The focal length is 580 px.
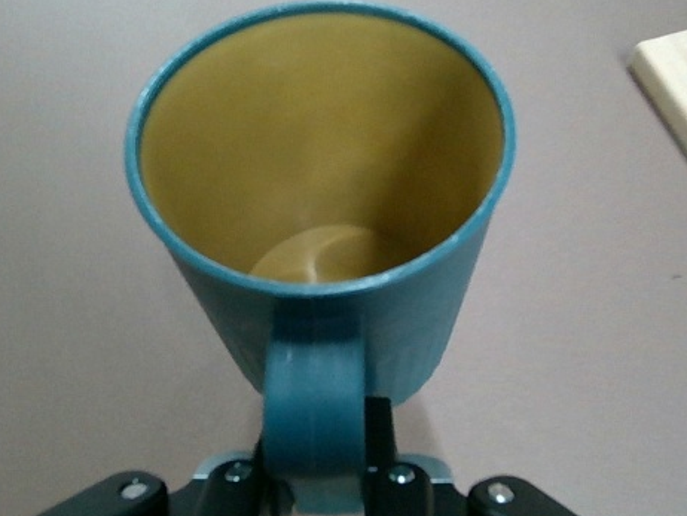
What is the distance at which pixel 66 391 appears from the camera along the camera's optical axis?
26.4 cm

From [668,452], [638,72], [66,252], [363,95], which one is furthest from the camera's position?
[638,72]

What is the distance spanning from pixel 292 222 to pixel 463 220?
0.198ft

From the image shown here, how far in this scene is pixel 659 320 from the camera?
0.261 metres

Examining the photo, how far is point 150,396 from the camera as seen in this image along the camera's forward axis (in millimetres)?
261

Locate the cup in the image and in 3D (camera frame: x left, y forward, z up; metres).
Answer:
[318, 200], at (0.007, 0.180, 0.018)

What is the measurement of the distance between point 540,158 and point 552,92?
0.152 ft

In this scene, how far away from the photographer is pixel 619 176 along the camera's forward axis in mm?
294

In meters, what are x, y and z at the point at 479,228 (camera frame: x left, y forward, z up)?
(-0.025, 0.104, 0.005)

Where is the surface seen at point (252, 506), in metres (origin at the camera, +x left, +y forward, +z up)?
(0.017, 0.110, -0.046)

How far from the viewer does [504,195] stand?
293 mm

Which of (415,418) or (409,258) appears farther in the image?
(415,418)

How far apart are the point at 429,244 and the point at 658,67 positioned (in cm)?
21.3

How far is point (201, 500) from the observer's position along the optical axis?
11.0 centimetres

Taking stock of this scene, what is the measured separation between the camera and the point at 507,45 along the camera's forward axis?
335 mm

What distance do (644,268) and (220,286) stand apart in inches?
9.37

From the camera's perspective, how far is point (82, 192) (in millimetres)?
308

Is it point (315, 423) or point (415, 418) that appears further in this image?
point (415, 418)
